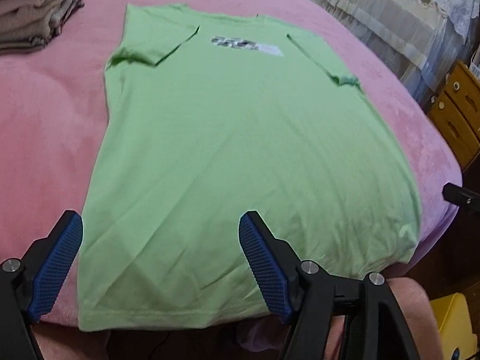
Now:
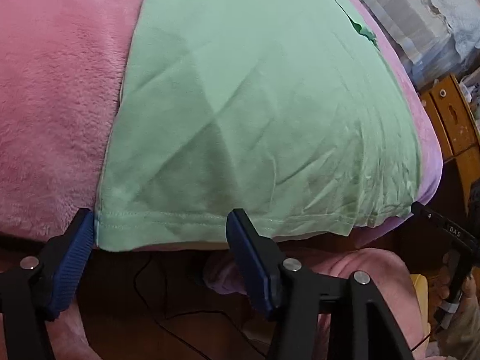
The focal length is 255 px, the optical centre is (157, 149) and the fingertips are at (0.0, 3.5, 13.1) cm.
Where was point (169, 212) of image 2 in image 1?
[122, 310]
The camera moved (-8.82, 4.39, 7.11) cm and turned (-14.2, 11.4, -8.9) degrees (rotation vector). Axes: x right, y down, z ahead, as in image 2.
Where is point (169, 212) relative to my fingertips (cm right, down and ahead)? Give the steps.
Match in image 1: (122, 310)
Lens distortion: too large to triangulate
Estimated depth ≈ 11.0 cm
Right of the camera = (x - centre x) * depth / focal length = (169 - 157) * 11.0 / 255 = 0.5 cm
Down from the camera = (y - centre y) * depth / focal length = (212 - 149) * 11.0 / 255 = 2.7 cm
Offset = (right, down, depth) - fingertips = (0.5, 2.7, 11.0) - (0.0, 3.5, 13.1) = (0.5, -0.8, -2.1) cm
Between the fingers? maybe
